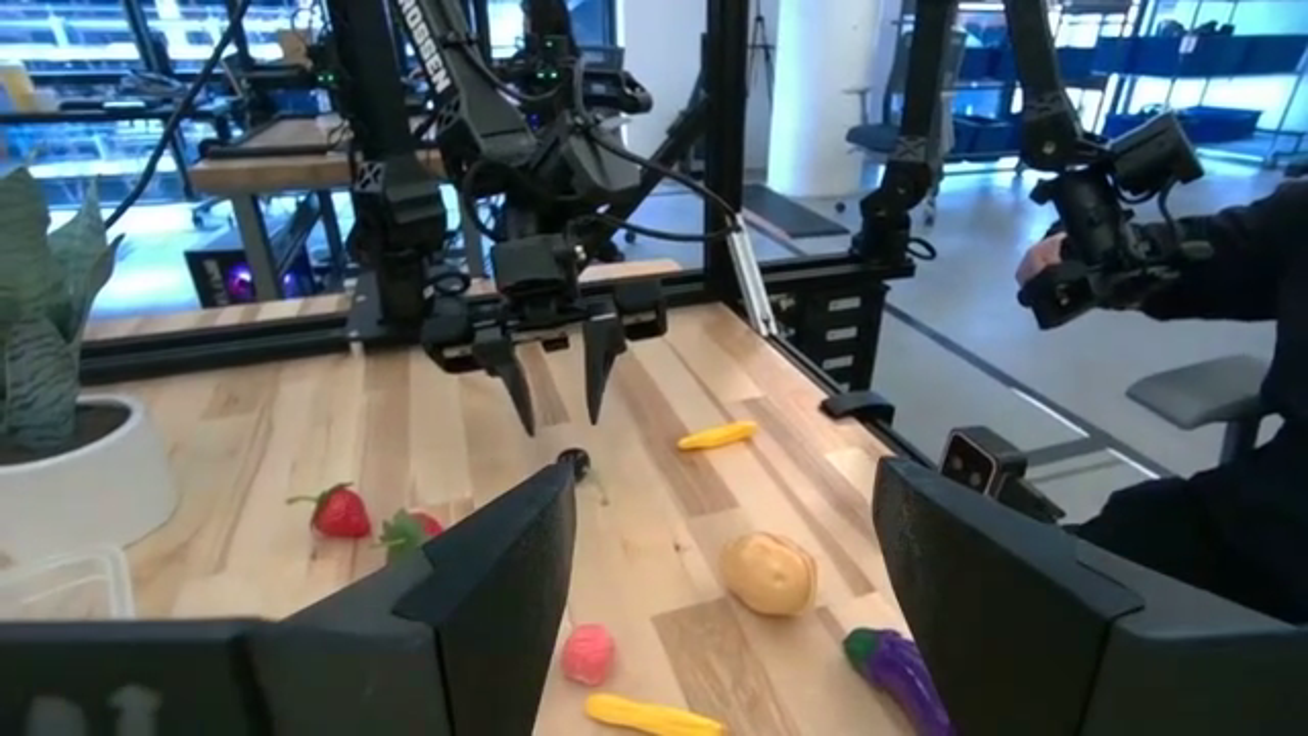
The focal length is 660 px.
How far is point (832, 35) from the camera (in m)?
4.681
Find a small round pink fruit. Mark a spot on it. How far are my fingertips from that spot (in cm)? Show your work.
Where the fingertips would meet: pixel (722, 490), depth ≈ 11.0 cm
Small round pink fruit: pixel (587, 647), depth ≈ 33.6 cm
Forward = object depth - fingertip depth = 33.6 - 11.0 = 22.6 cm
Right of the fingertips ≈ -4.7 cm
Down from the fingertips ≈ 12.0 cm
Straight-line distance = √(forward² + right² + down²) = √(22.6² + (-4.7)² + 12.0²) = 26.0 cm
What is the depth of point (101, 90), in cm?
358.9
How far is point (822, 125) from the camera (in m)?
4.959
